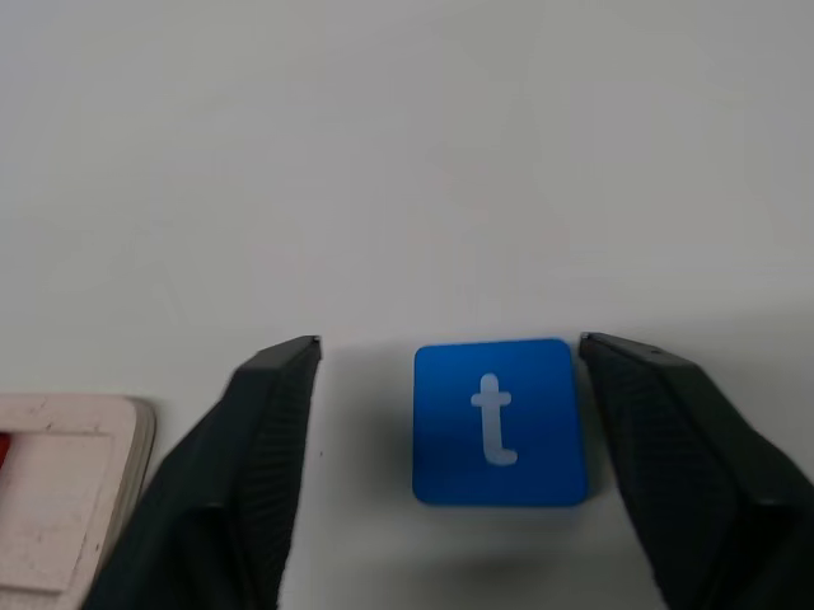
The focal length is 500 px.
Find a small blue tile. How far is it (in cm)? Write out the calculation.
Position in the image: (496, 418)
Edges: (413, 422), (579, 422)
Span in pixels = 579 - 413 = 166 px
True span: about 3.4 cm
Distance from the camera = focal length * true span / span in pixels = 500 * 3.4 / 166 = 10.2 cm
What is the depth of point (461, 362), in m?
0.113
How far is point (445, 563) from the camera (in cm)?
10.0
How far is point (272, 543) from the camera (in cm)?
7.2
